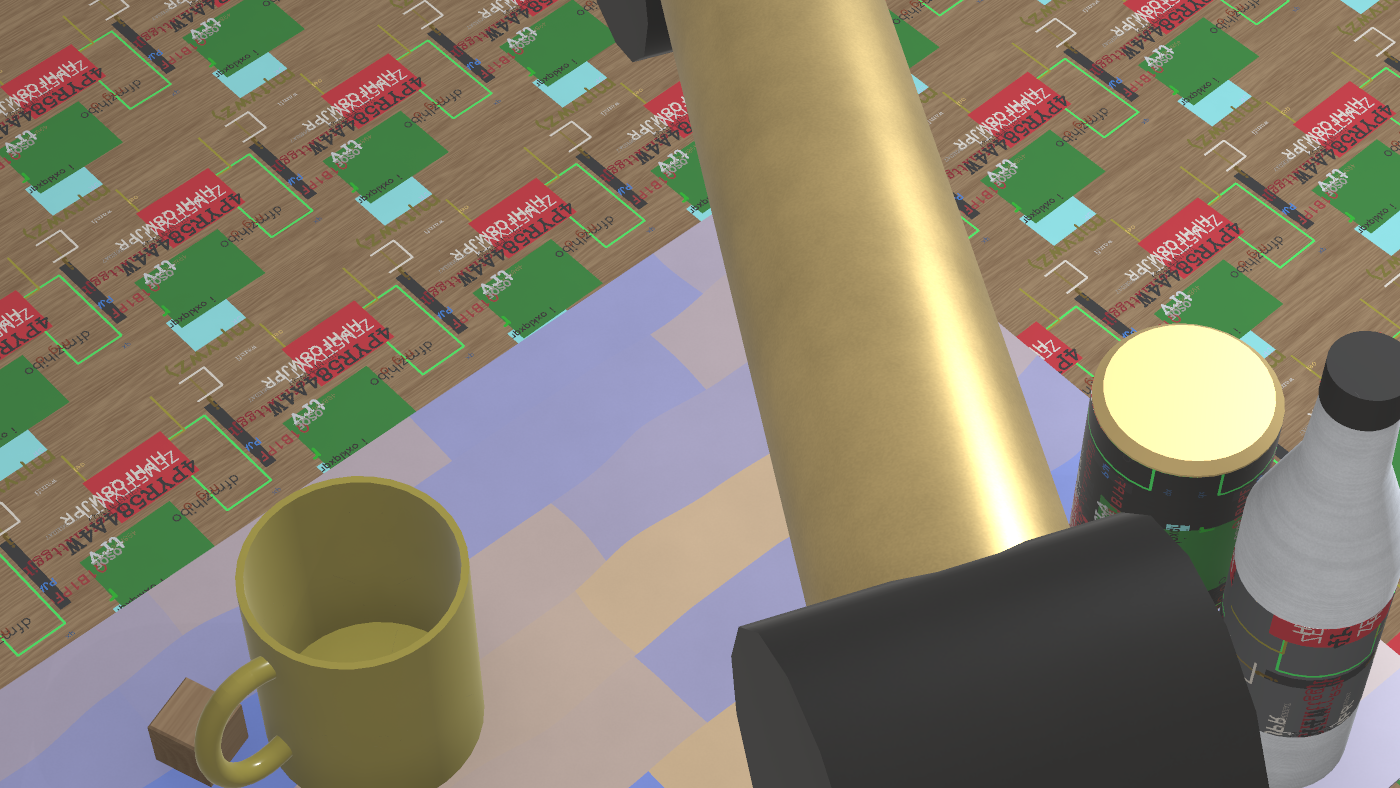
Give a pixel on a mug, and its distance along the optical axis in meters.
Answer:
(353, 605), 1.239 meters

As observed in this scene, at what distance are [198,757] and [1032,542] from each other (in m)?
0.52

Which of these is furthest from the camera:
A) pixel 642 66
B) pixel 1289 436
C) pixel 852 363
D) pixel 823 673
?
pixel 642 66

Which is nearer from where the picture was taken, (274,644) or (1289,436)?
(274,644)

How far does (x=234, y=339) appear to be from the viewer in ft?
7.74

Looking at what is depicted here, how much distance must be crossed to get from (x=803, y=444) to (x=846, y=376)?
0.066 feet

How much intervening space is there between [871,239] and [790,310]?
0.03m

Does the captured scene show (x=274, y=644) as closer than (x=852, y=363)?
No

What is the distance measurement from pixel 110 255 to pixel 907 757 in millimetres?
1832

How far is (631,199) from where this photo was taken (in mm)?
2445

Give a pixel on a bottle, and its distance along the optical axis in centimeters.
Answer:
(1320, 564), 109.3 centimeters

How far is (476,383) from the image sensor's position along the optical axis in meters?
1.33

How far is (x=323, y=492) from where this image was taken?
1.18m

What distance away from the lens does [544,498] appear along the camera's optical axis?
129.3 centimetres

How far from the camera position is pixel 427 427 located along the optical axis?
1316mm

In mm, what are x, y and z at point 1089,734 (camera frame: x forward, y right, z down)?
(665, 84, 73)

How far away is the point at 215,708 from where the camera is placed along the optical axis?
113.5 cm

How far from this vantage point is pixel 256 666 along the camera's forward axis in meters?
1.14

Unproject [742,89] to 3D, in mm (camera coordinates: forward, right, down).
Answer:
(877, 12, -86)
